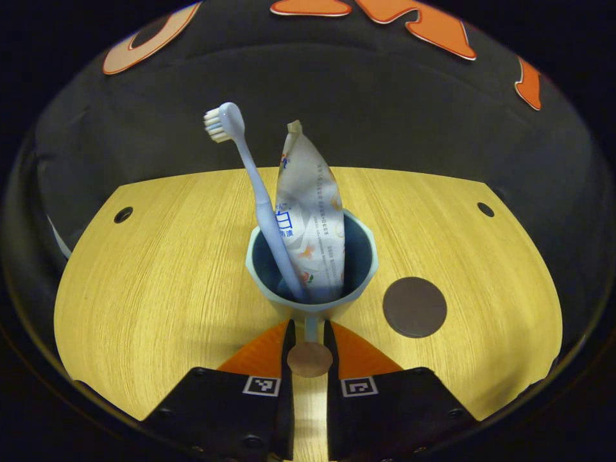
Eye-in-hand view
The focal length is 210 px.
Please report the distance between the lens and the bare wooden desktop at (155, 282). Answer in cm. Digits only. 20.7
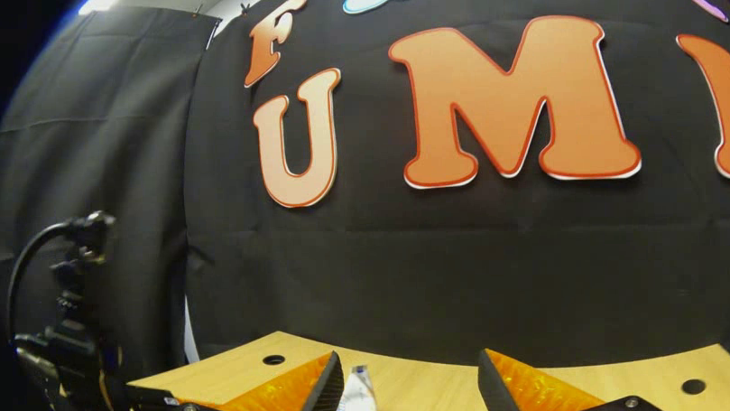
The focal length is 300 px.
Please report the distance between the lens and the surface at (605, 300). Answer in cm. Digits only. 28.5
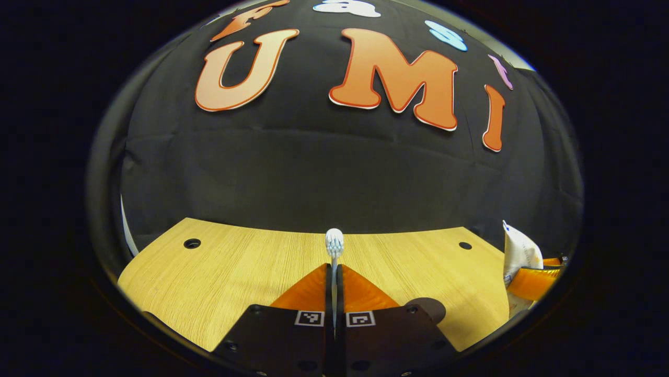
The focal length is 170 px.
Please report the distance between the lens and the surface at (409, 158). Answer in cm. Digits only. 46.6
